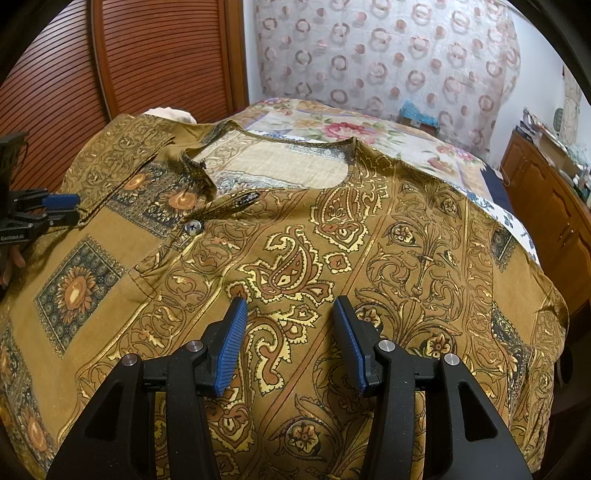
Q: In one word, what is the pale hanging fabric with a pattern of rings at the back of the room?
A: Curtain
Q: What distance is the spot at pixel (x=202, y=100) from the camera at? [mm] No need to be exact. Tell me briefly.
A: Approximately 931 millimetres.
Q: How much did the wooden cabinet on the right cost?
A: The photo doesn't show what the cabinet cost, so I can't tell.
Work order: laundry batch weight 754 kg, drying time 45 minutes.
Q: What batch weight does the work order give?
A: The work order gives a batch weight of 754 kg.
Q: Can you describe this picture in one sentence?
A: A mustard-brown garment with paisley and floral patterns is spread out in front of black gripper jaws with blue tips, in a room with wooden furniture and a patterned curtain.
